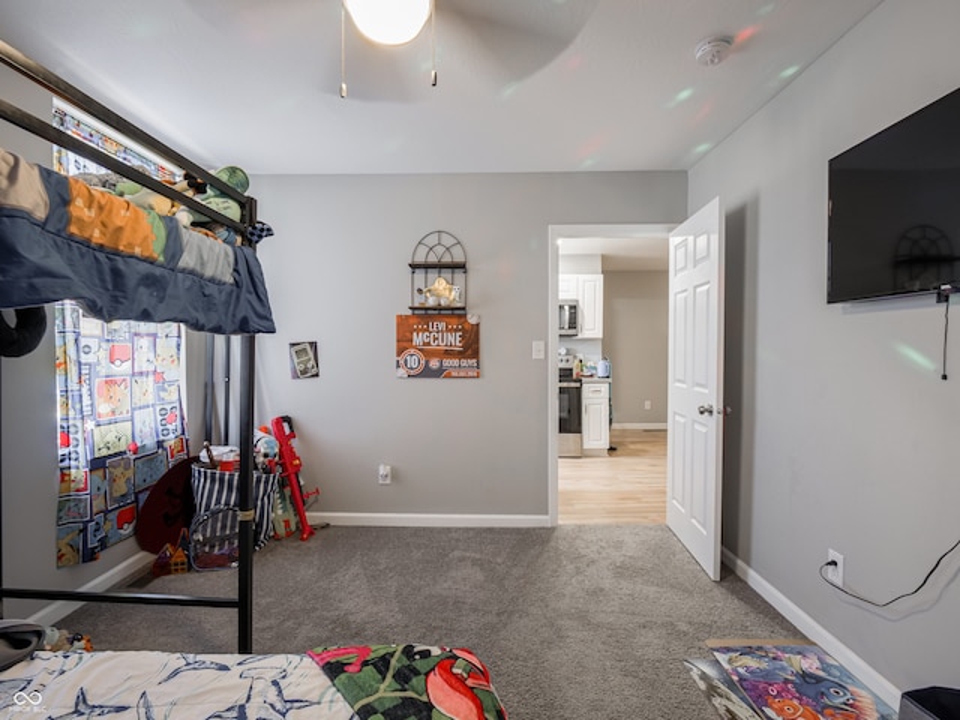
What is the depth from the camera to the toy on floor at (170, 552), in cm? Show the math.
Edge pixels: (182, 529), (182, 573)
Actual span parallel to the image plane ≈ 24.7 cm
Span in pixels = 573 - 529 = 44 px
Focal length ≈ 450 px
Distance from the camera = focal length * actual span / span in pixels = 450 * 24.7 / 44 = 252.6 cm
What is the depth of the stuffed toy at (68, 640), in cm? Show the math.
Edge pixels: (44, 638), (92, 646)
Actual span parallel to the image plane ≈ 17.9 cm
Span in pixels = sqrt((92 - 44)^2 + (646 - 638)^2) = 49 px
Distance from the camera = focal length * actual span / span in pixels = 450 * 17.9 / 49 = 164.4 cm
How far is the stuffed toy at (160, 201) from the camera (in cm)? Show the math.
Edge pixels: (118, 184), (194, 218)
Actual span parallel to the image plane ≈ 26.0 cm
Span in pixels = sqrt((194 - 118)^2 + (218 - 184)^2) = 83 px
Distance from the camera = focal length * actual span / span in pixels = 450 * 26.0 / 83 = 141.0 cm
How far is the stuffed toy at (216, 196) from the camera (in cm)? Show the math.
Edge pixels: (195, 195), (246, 195)
Actual span parallel to the image plane ≈ 18.7 cm
Span in pixels = 246 - 195 = 51 px
Distance from the camera = focal length * actual span / span in pixels = 450 * 18.7 / 51 = 165.0 cm
